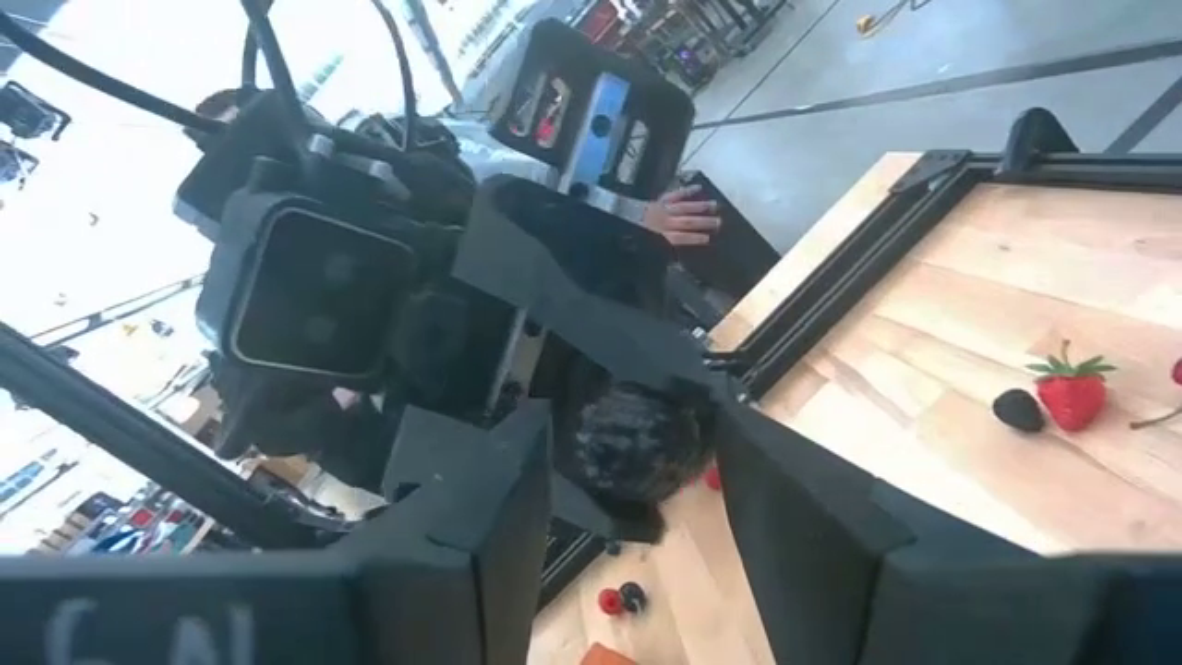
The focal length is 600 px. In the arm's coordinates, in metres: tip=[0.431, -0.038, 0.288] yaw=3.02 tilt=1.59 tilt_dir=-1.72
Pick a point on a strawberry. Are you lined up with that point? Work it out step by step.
Strawberry: at (1073, 390)
Spot straight below the gripper: (649, 432)
Offset right in the picture ≈ 0.121 m
Offset up in the picture ≈ 0.219 m
Picture right, in the arm's axes = (cos(yaw), sin(yaw)) = (cos(3.02), sin(3.02)) = (-0.993, 0.121)
Picture up, in the arm's axes = (-sin(yaw), cos(yaw)) = (-0.121, -0.993)
Move = offset right * picture right + offset up * picture up = 0.121 * (-0.993, 0.121) + 0.219 * (-0.121, -0.993) = (-0.147, -0.203) m
New position = tip + move = (0.431, -0.038) + (-0.147, -0.203) = (0.284, -0.241) m
Distance to move = sqrt((-0.147)^2 + (-0.203)^2) = 0.251 m
Lined up (within 0.02 m)? 0.251 >= 0.02, so no
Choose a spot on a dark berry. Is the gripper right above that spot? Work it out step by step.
Dark berry: at (1016, 407)
Spot straight below the gripper: (649, 432)
Offset right in the picture ≈ 0.096 m
Offset up in the picture ≈ 0.241 m
Picture right, in the arm's axes = (cos(yaw), sin(yaw)) = (cos(3.02), sin(3.02)) = (-0.993, 0.121)
Picture up, in the arm's axes = (-sin(yaw), cos(yaw)) = (-0.121, -0.993)
Move = offset right * picture right + offset up * picture up = 0.096 * (-0.993, 0.121) + 0.241 * (-0.121, -0.993) = (-0.124, -0.228) m
New position = tip + move = (0.431, -0.038) + (-0.124, -0.228) = (0.307, -0.266) m
Distance to move = sqrt((-0.124)^2 + (-0.228)^2) = 0.260 m
Lined up (within 0.02 m)? 0.260 >= 0.02, so no
